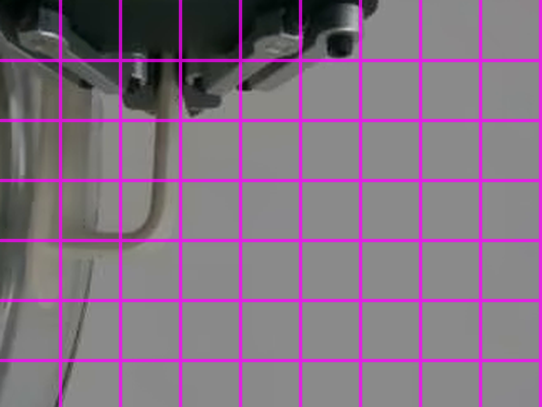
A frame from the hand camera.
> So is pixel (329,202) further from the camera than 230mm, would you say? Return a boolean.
True
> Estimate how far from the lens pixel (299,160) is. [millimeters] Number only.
517
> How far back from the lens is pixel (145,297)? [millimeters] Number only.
496
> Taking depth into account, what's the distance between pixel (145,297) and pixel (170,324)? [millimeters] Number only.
34
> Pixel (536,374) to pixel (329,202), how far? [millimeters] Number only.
240
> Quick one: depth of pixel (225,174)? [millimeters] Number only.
511
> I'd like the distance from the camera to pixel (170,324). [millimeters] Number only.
495
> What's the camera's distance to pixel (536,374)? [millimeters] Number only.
518
